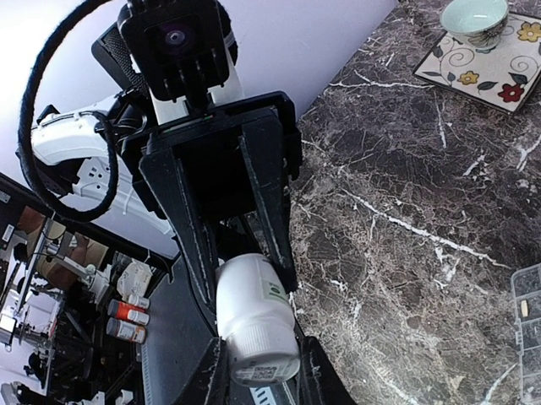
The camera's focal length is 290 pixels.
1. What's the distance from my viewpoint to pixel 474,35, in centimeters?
Depth: 28.1 cm.
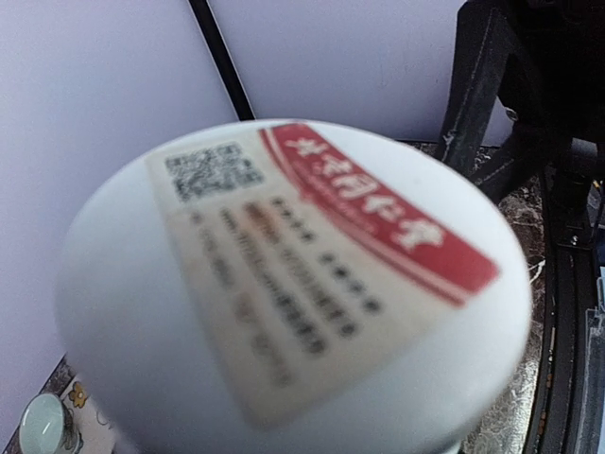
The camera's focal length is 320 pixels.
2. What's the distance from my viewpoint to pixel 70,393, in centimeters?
Depth: 40.3 cm.
